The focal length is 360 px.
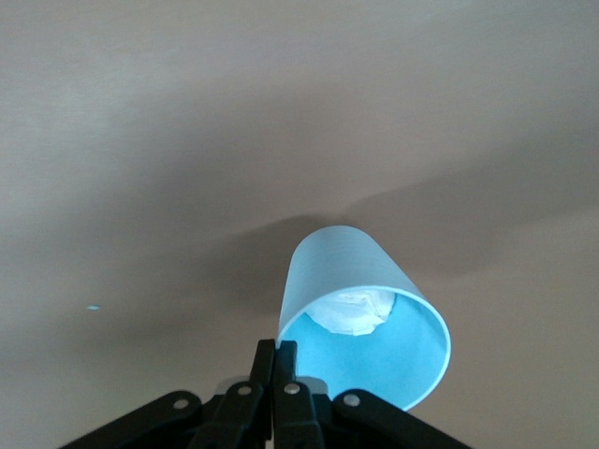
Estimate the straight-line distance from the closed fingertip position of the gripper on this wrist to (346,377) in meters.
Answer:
0.043

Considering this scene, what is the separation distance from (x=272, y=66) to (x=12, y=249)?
0.785 ft

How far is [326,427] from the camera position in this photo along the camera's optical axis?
106mm

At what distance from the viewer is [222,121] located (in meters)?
0.231

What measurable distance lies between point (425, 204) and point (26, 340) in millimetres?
350

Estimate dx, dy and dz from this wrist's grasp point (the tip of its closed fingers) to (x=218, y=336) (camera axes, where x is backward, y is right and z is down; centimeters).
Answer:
(-13.5, -5.8, 3.1)

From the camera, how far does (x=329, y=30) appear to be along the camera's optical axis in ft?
0.670

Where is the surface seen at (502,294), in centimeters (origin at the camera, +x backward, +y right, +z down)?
(-27.2, 15.2, 5.2)

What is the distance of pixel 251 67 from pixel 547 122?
0.594 feet

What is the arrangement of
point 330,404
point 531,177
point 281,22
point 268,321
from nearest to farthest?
point 330,404 → point 281,22 → point 531,177 → point 268,321

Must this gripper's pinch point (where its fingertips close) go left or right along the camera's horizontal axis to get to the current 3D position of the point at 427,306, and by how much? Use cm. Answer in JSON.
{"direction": "right", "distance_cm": 6.2}

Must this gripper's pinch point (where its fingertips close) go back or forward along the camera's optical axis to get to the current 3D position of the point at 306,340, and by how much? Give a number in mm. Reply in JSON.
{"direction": "forward", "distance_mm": 35}

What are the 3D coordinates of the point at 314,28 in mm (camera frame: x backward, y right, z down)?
(-205, 7, -112)

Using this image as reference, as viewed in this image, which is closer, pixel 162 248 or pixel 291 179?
pixel 291 179

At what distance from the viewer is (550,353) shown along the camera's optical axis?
0.293 m

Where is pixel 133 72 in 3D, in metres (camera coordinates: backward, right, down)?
(-0.221, -0.104, -0.095)

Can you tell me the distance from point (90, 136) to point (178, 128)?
62mm

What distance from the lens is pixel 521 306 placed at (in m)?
0.275

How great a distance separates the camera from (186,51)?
0.214m

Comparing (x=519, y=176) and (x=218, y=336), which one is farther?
(x=218, y=336)

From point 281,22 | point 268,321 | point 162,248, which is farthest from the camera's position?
point 268,321

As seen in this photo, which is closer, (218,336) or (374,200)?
(374,200)

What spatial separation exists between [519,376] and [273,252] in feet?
0.780

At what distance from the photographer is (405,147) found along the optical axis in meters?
0.230

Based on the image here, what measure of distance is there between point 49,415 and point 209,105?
13.81 inches

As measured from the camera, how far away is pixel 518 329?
0.936ft

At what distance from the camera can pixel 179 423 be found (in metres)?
0.103
